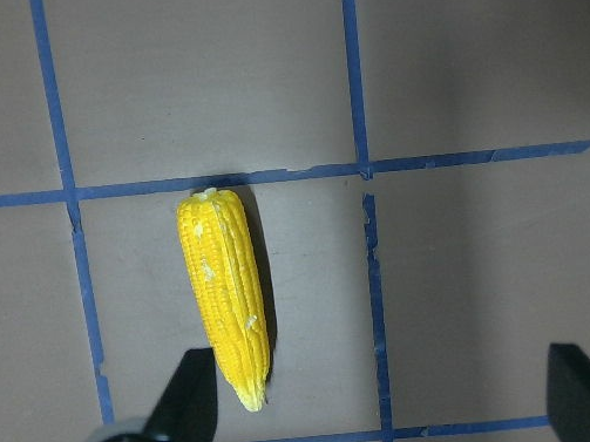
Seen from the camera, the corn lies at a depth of 16 inches.
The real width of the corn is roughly 2 inches.
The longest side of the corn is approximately 7 inches.
